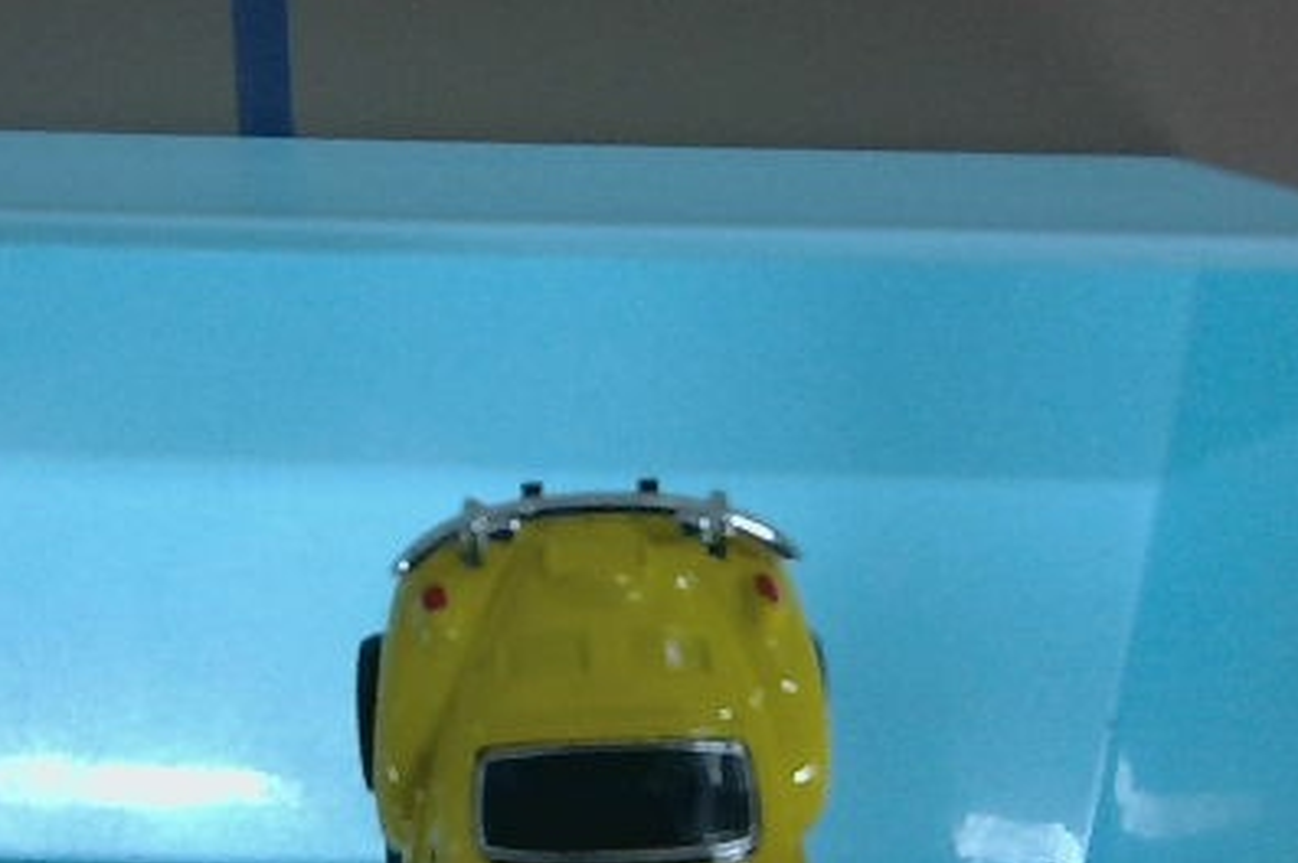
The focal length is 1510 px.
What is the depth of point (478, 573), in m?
0.15
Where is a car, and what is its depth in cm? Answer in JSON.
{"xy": [596, 733], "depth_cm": 14.0}
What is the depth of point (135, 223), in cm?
18.3
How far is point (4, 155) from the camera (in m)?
0.24
